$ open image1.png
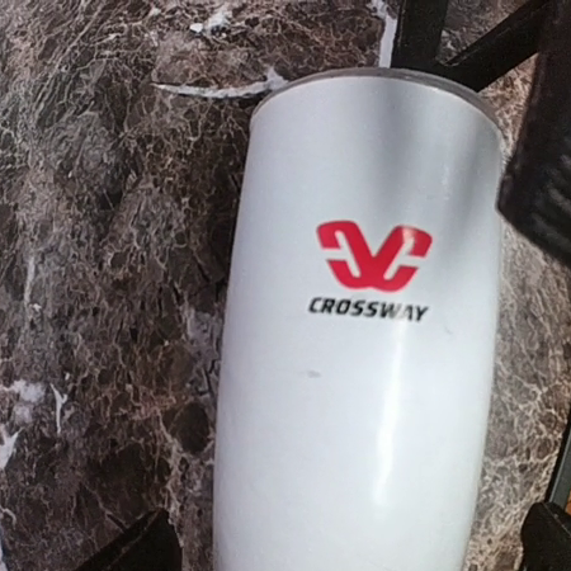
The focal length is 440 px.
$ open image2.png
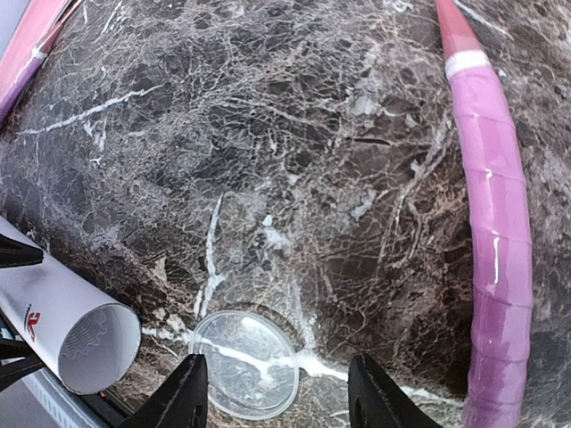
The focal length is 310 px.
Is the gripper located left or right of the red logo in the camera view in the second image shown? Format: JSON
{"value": "right"}

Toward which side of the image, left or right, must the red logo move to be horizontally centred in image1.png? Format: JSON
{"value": "left"}

